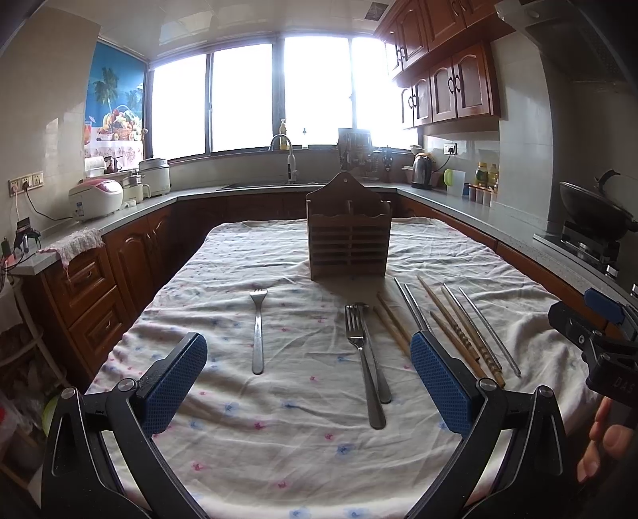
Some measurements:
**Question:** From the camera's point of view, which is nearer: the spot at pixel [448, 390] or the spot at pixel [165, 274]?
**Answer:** The spot at pixel [448, 390].

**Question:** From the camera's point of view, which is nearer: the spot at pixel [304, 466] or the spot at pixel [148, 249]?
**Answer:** The spot at pixel [304, 466].

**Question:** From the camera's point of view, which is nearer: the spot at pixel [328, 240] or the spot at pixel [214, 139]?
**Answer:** The spot at pixel [328, 240].

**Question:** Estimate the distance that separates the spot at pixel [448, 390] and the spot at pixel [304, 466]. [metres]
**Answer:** 0.146 m.

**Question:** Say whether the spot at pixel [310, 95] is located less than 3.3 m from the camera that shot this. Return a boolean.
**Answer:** True

